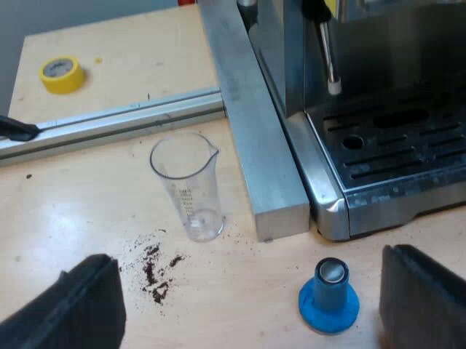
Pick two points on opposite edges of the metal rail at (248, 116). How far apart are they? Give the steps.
True size ≈ 5.0 cm
Endpoints: (229, 121), (275, 110)
Size in pixels = √((275 - 229)² + (121 - 110)²) = 47 px
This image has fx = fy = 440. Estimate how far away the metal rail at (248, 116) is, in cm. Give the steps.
Depth = focal length × true size / size in pixels = 440 × 5.0 / 47 = 46.8 cm
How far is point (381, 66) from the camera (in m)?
0.434
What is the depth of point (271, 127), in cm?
45.2
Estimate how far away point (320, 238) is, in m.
0.424
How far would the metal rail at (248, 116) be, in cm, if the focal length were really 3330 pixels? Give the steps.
Depth = focal length × true size / size in pixels = 3330 × 5.0 / 47 = 354.3 cm
